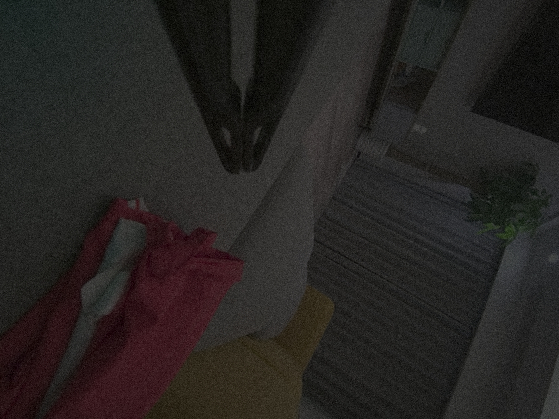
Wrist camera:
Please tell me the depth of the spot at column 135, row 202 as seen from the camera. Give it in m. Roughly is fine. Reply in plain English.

About 0.2m.

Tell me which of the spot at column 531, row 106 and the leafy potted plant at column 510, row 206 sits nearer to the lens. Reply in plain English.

It's the spot at column 531, row 106.

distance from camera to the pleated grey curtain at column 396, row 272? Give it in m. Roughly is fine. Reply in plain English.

It's about 3.7m away.

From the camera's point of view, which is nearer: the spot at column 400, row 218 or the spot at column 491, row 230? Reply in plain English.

The spot at column 491, row 230.

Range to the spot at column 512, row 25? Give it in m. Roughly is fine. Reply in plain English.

Somewhere near 2.0m.

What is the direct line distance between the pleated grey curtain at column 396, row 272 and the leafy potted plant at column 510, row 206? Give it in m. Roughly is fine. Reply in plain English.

Looks like 1.3m.

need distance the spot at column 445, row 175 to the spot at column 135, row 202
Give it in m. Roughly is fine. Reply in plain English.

Just about 3.7m.

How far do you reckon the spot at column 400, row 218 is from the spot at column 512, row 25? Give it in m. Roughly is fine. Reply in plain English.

Roughly 2.4m.

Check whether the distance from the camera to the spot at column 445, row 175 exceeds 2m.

Yes

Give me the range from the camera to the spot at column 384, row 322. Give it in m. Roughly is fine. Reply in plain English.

3.5m from the camera.

